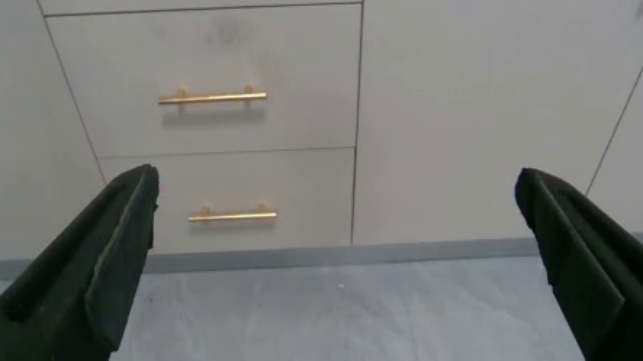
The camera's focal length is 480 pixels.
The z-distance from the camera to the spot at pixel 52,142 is 29.3 inches.
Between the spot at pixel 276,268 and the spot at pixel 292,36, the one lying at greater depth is the spot at pixel 276,268.
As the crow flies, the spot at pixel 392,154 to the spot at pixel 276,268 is 13.1 inches.
